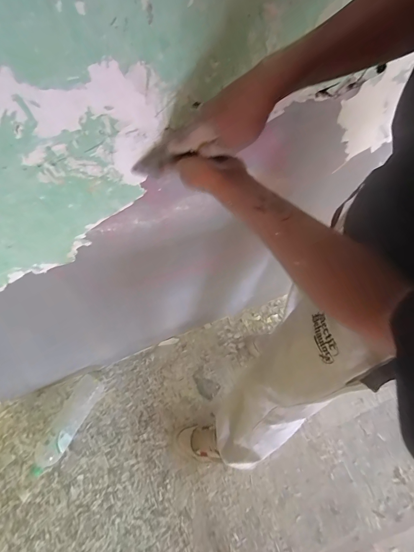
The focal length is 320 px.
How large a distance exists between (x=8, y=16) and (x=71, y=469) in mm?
1223

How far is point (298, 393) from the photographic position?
0.609 metres

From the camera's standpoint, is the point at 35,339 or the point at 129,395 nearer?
the point at 35,339

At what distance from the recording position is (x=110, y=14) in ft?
0.994

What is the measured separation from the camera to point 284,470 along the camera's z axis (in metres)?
1.132

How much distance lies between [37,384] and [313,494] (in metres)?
0.963

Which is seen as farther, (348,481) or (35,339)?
(348,481)

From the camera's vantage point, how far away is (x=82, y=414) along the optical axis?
110.6cm

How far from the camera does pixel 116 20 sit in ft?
1.013

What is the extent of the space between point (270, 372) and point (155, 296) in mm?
391

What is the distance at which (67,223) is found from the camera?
0.525 metres

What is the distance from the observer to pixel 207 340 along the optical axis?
1.309m

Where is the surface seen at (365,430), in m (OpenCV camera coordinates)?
(0.553, 0.538, 1.184)

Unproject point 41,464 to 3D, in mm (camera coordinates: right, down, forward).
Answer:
(-545, 614, 1088)

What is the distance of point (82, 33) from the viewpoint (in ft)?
1.007

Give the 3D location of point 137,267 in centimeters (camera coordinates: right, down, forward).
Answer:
(-16.2, -2.1, 74.3)

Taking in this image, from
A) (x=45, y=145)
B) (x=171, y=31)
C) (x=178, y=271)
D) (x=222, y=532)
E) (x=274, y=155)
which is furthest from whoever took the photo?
(x=222, y=532)

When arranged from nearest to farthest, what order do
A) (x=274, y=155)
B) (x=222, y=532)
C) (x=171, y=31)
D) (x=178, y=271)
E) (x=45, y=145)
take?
1. (x=171, y=31)
2. (x=45, y=145)
3. (x=274, y=155)
4. (x=178, y=271)
5. (x=222, y=532)

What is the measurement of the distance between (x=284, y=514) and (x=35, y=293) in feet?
3.372

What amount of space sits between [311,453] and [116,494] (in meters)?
0.659

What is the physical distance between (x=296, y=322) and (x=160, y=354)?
0.753 meters

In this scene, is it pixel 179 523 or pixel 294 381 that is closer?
pixel 294 381

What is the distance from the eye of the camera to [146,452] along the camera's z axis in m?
1.133
